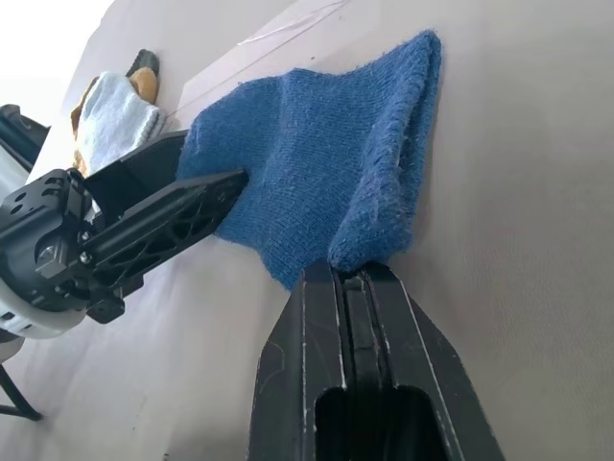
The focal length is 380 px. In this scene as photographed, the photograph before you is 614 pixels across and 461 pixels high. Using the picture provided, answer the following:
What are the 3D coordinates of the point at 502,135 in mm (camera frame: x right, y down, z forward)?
(55, -26, 103)

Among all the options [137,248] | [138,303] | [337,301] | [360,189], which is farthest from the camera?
[138,303]

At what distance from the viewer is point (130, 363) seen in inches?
7.50

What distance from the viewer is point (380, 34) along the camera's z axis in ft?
0.50

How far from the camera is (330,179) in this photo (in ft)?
0.39

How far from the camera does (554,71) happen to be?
0.331ft

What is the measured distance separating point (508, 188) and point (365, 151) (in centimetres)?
4.1

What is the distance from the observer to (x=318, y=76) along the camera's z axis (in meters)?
0.14

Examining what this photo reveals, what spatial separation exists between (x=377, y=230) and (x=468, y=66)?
70 mm

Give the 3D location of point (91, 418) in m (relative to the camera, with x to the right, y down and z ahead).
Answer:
(-0.112, 0.099, 0.198)

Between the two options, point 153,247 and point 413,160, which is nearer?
point 413,160

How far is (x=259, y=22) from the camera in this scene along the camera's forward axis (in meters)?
0.23

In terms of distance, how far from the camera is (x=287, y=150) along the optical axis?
134 mm

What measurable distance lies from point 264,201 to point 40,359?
0.25m

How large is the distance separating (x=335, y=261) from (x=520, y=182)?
53 millimetres

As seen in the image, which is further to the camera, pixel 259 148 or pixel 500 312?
pixel 259 148

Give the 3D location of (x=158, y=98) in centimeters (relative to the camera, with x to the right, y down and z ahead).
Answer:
(-11.6, -10.7, 30.2)

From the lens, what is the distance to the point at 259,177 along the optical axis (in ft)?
0.49

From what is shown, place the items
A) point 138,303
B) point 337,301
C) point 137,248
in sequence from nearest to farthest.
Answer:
1. point 337,301
2. point 137,248
3. point 138,303

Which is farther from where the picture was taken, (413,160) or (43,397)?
(43,397)

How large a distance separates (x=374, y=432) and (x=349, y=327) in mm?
17

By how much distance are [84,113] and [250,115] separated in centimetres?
25.4

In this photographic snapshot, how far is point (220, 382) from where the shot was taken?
5.62 inches
